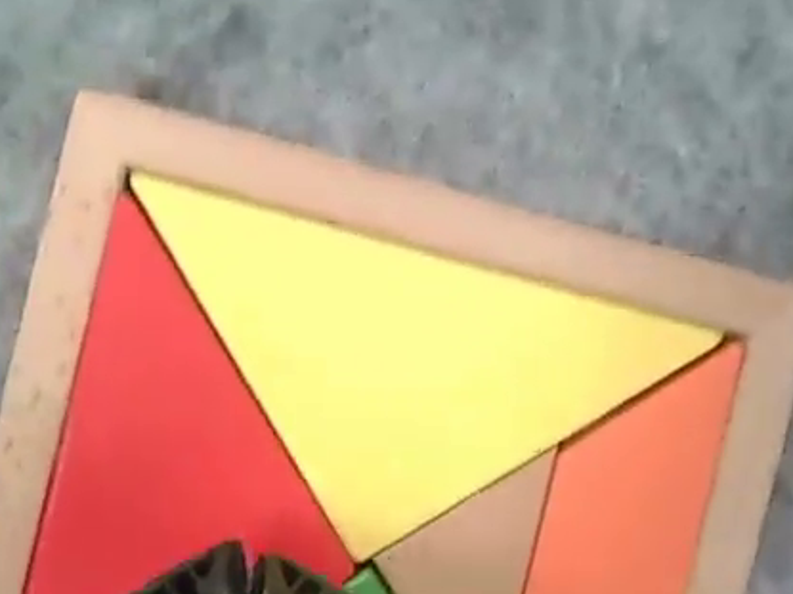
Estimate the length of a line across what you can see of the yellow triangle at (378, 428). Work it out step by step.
True span: about 4.8 cm
Endpoints: (346, 546), (426, 255)
Span in pixels = sqrt((426 - 346)^2 + (546 - 255)^2) = 302 px
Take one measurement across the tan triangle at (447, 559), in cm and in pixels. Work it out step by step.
True span: about 2.2 cm
Endpoints: (393, 546), (525, 579)
Span in pixels = sqrt((525 - 393)^2 + (579 - 546)^2) = 136 px
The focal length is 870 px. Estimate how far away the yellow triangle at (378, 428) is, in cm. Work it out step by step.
Depth = focal length * true span / span in pixels = 870 * 4.8 / 302 = 13.8 cm
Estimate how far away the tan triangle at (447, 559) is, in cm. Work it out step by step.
Depth = focal length * true span / span in pixels = 870 * 2.2 / 136 = 14.1 cm
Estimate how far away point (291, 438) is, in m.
0.138
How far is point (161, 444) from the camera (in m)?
0.138
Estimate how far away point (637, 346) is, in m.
0.140
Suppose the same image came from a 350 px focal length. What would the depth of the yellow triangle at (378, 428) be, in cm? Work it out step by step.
Depth = focal length * true span / span in pixels = 350 * 4.8 / 302 = 5.6 cm
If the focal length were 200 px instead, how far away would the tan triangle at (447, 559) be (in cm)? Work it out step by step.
Depth = focal length * true span / span in pixels = 200 * 2.2 / 136 = 3.2 cm
